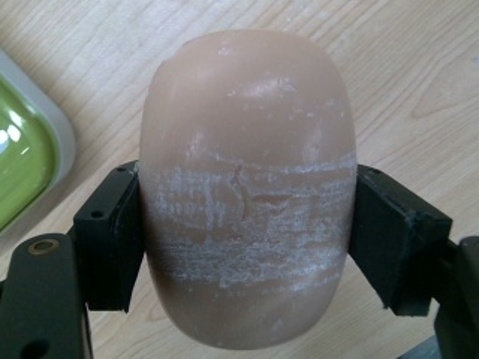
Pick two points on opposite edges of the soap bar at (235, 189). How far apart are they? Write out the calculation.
Real span: about 5.3 cm
Edge pixels: (141, 189), (354, 189)
Span in the image = 354 - 141 = 213 px
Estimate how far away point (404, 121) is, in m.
0.16
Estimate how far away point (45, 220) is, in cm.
16.9
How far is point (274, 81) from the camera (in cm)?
7.0
